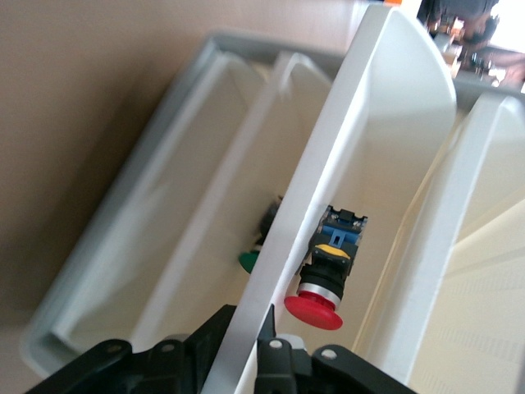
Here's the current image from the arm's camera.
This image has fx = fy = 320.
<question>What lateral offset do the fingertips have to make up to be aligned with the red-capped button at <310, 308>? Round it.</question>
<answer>Roughly 3 cm right for the red-capped button at <310, 308>.</answer>
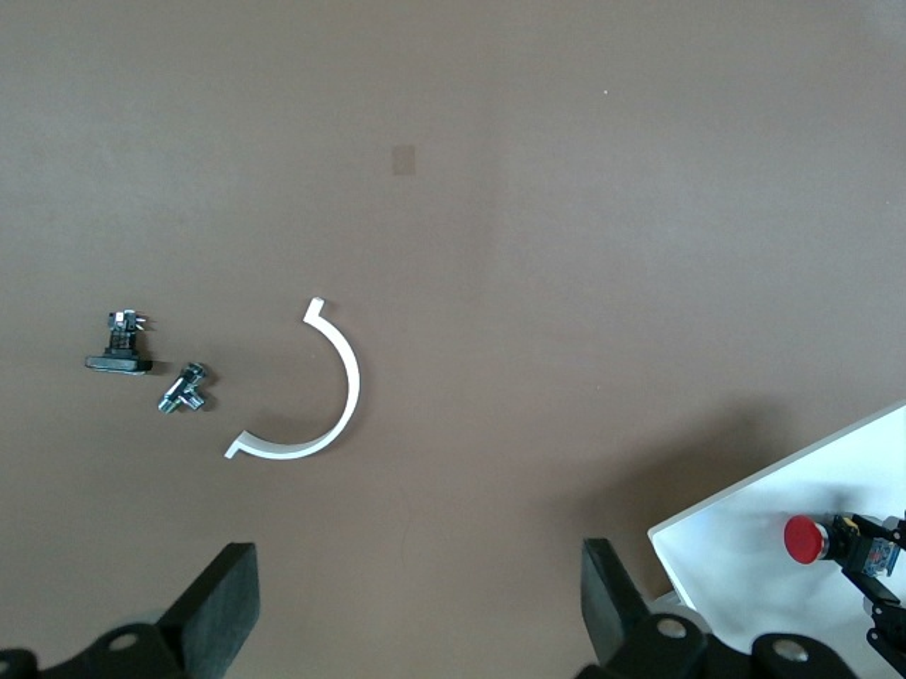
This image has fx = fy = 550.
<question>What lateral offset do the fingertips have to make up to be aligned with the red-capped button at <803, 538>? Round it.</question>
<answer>Roughly 29 cm right for the red-capped button at <803, 538>.</answer>
